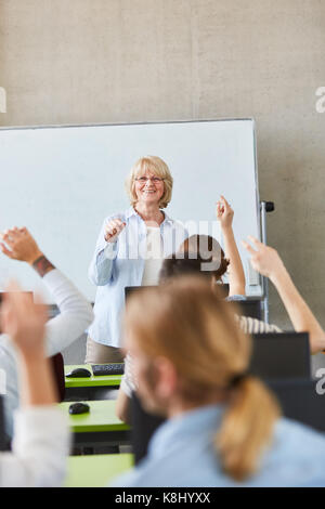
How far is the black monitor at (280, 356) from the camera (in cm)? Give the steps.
Edges: (251, 357), (310, 357)
Actual size: about 18.1 cm
Size in the image = 310 - 251 = 59 px
Focal length: about 1250 px
Depth = focal length * actual size / size in the image = 1250 * 18.1 / 59 = 383.5 cm
